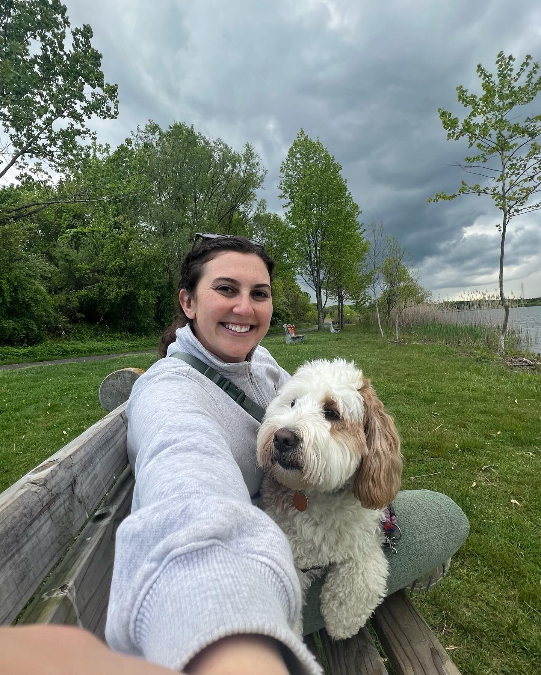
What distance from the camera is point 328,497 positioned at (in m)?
1.71

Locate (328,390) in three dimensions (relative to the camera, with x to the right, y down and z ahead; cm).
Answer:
(30, 27, 179)

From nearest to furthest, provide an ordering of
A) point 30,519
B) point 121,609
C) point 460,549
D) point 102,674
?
point 102,674 < point 121,609 < point 30,519 < point 460,549

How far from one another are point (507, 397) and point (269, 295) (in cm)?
674

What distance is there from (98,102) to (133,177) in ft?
10.4

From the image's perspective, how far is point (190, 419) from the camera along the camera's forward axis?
1.10 metres

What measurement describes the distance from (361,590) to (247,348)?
48.3 inches

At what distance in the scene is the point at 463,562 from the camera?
108 inches

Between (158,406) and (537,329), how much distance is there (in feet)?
58.8

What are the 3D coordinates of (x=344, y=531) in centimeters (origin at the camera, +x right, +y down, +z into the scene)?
(35, 92, 164)

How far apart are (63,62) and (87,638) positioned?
60.3 feet

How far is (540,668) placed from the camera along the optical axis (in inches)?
76.7

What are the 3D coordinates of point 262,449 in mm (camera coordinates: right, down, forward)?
(-39, 542, 1671)

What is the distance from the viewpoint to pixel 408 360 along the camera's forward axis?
11.3 m

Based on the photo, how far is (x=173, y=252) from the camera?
2391 cm

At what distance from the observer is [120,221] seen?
24.1m

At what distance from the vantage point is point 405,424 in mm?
5664

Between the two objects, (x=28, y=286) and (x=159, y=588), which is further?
(x=28, y=286)

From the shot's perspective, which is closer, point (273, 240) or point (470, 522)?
point (470, 522)

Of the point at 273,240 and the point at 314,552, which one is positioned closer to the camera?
the point at 314,552

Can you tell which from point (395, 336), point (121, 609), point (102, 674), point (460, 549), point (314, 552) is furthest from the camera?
point (395, 336)

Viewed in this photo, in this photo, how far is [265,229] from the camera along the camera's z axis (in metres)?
31.9

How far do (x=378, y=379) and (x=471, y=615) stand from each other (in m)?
6.67
